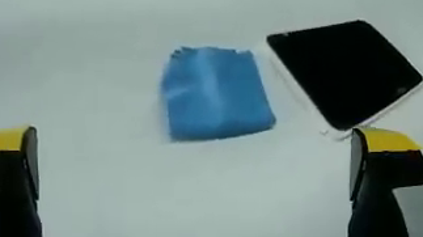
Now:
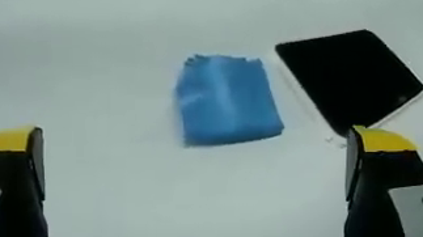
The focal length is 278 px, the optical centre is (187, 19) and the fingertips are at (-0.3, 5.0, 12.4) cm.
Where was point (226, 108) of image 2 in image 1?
[214, 102]
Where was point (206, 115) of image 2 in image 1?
[192, 109]
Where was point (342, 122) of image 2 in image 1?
[338, 115]
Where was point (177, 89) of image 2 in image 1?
[163, 83]
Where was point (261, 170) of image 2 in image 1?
[253, 166]
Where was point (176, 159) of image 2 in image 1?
[167, 155]
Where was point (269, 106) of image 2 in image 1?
[260, 99]
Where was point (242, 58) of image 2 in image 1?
[232, 50]
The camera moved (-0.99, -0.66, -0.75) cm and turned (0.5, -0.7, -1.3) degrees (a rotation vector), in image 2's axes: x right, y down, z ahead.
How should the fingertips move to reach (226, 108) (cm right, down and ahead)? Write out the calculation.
Same point in image 1: (214, 102)
Lens distortion: small
With the camera's turn undone = (214, 102) rotated by (-0.5, 0.7, 1.3) degrees = (216, 105)
Shift in x = 216 - 226 = -10 px
Pixels from centre = 216 - 187 = 29 px
Depth = (focal length * move right - pixels from centre * move ahead) / shift = (278 * (-0.99) - 29 * (-0.75)) / (-10) = (-275.22 - (-21.75)) / (-10) = -253.47 / (-10) = 25.3 cm
Right of the camera ≈ 3.7 cm
Down from the camera ≈ 8.5 cm
From the fingertips = (right, down, depth) - fingertips = (3.7, 8.5, 25.3) - (-0.3, 5.0, 12.4) = (4.0, 3.5, 12.9) cm
Between the fingers? no
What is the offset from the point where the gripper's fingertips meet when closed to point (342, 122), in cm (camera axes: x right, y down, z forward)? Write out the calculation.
Same point in image 1: (338, 115)
Lens distortion: too large to triangulate
Estimated depth ≈ 25.9 cm
Right of the camera ≈ 17.2 cm
Down from the camera ≈ 11.4 cm
From the fingertips = (right, down, depth) - fingertips = (17.2, 11.4, 25.9) - (-0.3, 5.0, 12.4) = (17.5, 6.4, 13.5) cm
Between the fingers? no
